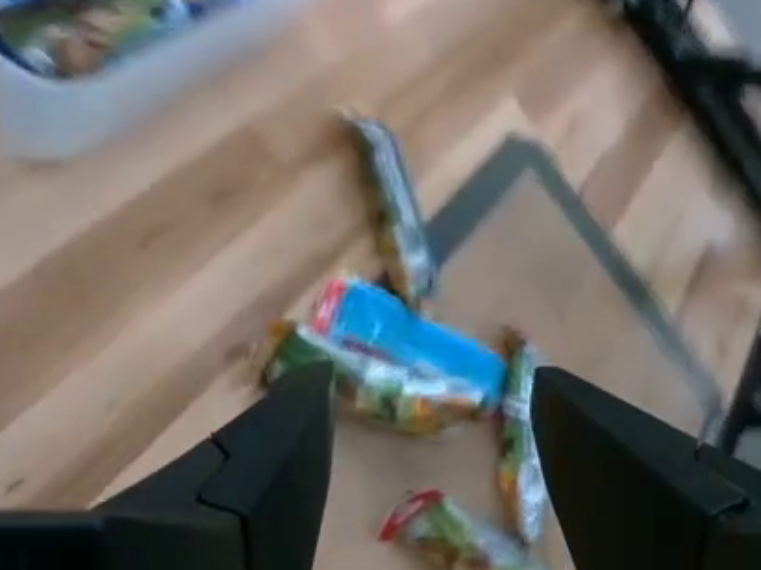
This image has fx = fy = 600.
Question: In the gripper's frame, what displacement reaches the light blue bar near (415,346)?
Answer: right 0.2 cm; down 8.0 cm; forward 19.2 cm

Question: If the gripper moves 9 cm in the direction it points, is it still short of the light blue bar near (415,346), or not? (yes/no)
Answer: yes

